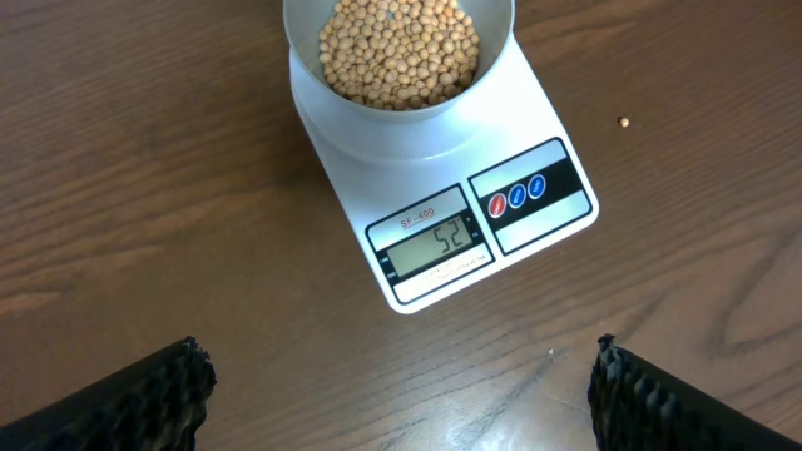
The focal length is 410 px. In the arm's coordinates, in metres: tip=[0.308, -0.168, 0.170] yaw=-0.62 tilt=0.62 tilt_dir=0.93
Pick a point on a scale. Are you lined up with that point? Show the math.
Scale: pixel (426, 282)
Where the gripper would land if lowered vertically: (399, 319)
Error right in the image ~ 0.016 m
Error up in the image ~ 0.025 m
Image right, in the arm's axes = (cos(yaw), sin(yaw)) = (cos(-0.62), sin(-0.62)) = (0.814, -0.581)
Image up, in the arm's axes = (-sin(yaw), cos(yaw)) = (0.581, 0.814)
Move = error right * image right + error up * image up = 0.016 * (0.814, -0.581) + 0.025 * (0.581, 0.814) = (0.028, 0.011) m
Target = tip + move = (0.308, -0.168) + (0.028, 0.011) = (0.336, -0.157) m
Distance to move = sqrt(0.028**2 + 0.011**2) = 0.030 m
Lined up (within 0.02 m)? 0.030 >= 0.02, so no
